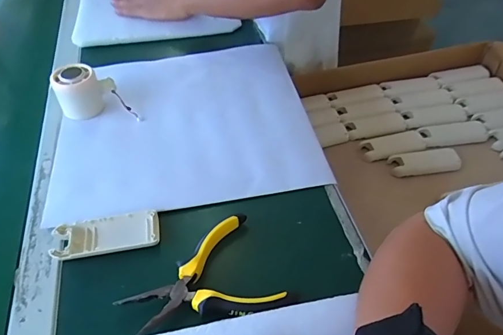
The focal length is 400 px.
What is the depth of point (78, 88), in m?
0.509
